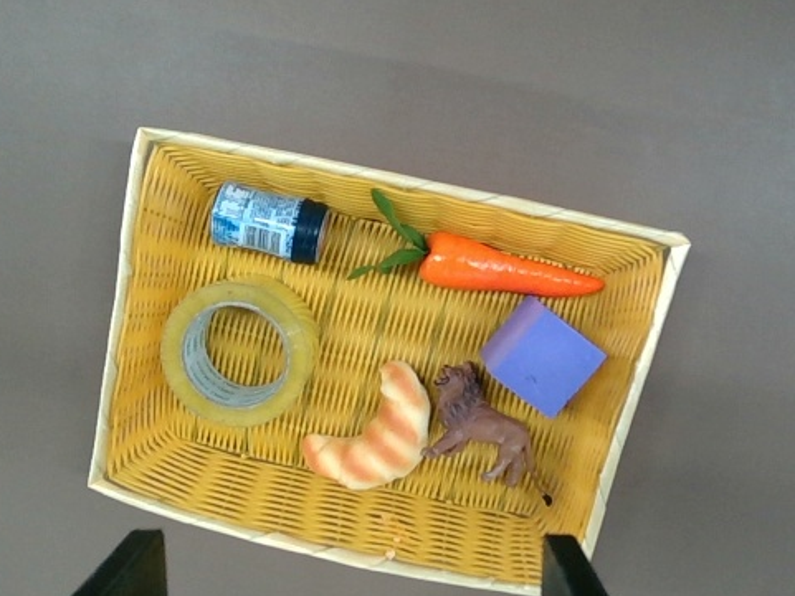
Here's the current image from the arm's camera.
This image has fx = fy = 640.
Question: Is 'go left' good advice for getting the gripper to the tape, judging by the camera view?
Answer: yes

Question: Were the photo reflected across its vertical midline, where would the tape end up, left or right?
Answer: right

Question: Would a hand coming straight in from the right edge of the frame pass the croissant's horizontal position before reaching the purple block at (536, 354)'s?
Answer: no

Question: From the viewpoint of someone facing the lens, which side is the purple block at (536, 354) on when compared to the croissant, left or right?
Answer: left

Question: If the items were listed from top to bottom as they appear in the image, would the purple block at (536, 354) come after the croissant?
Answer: no

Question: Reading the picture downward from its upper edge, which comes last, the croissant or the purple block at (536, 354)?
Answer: the croissant

